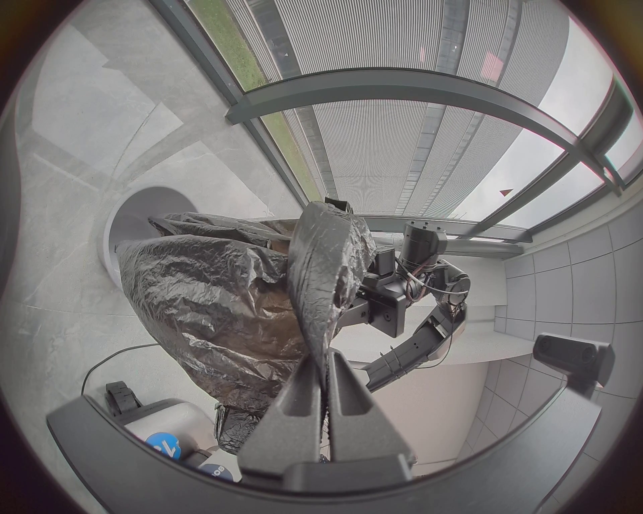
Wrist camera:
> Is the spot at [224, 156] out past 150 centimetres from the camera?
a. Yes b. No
b.
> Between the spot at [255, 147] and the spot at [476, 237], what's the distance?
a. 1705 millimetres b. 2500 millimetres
b.
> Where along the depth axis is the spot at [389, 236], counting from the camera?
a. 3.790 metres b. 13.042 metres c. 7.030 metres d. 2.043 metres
d.
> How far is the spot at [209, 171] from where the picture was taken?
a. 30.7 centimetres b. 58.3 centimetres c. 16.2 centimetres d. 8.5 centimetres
b.
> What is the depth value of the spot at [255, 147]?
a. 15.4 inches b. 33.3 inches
b.
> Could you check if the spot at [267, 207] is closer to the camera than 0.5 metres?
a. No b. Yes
a.
